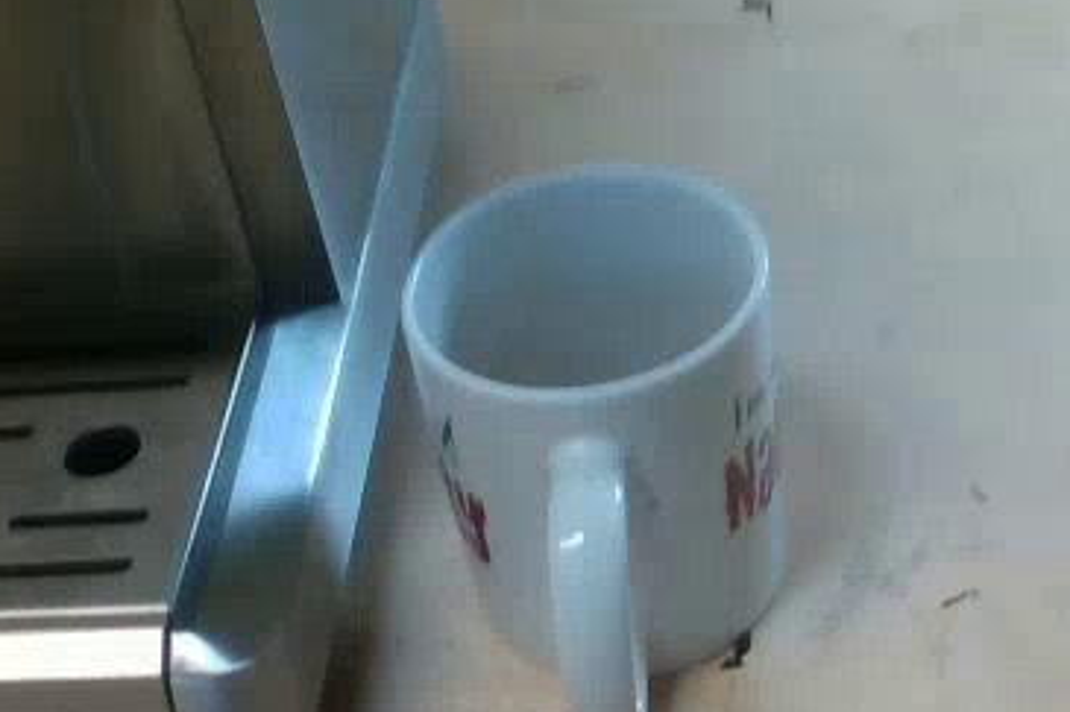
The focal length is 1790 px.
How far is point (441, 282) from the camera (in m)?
0.410
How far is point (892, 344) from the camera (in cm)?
50.6
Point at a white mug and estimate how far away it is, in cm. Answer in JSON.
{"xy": [590, 300], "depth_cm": 43.9}
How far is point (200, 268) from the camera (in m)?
0.468
